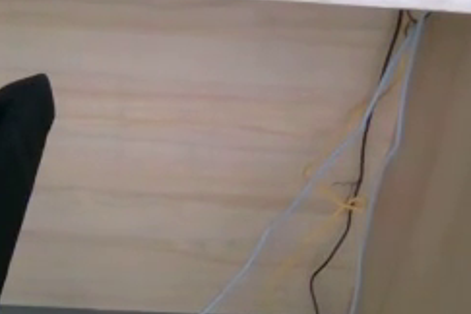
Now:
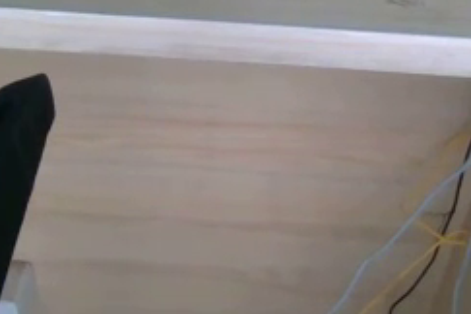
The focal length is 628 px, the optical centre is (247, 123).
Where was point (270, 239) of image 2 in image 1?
[189, 207]
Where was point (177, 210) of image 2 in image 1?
[98, 176]
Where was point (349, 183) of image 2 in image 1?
[259, 152]
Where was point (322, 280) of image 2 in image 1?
[243, 249]
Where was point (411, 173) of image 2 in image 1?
[317, 143]
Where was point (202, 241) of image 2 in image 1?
[125, 208]
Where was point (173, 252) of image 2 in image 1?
[99, 219]
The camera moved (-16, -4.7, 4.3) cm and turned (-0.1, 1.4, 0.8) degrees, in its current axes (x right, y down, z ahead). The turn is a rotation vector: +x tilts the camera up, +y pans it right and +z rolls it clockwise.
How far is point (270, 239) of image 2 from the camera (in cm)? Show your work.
Same point in image 1: (189, 207)
Lens distortion: small
Without the rotation = (189, 207) rotated by (0.1, -1.4, -0.8) degrees = (175, 207)
Disparity in x = 175 - 270 = -95 px
Pixels from centre = 175 - 247 = -72 px
Depth = (focal length * move right - pixels from centre * move ahead) / disparity = (628 * (-16) - (-72) * 4.3) / (-95) = (-10048 - (-309.6)) / (-95) = -9738.4 / (-95) = 102.5 cm
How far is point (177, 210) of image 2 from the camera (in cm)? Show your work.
Same point in image 1: (98, 176)
Lens distortion: small
Without the rotation = (98, 176) rotated by (0.1, -1.4, -0.8) degrees = (82, 177)
Disparity in x = 82 - 177 = -95 px
Pixels from centre = 82 - 247 = -165 px
Depth = (focal length * move right - pixels from centre * move ahead) / disparity = (628 * (-16) - (-165) * 4.3) / (-95) = (-10048 - (-709.5)) / (-95) = -9338.5 / (-95) = 98.3 cm
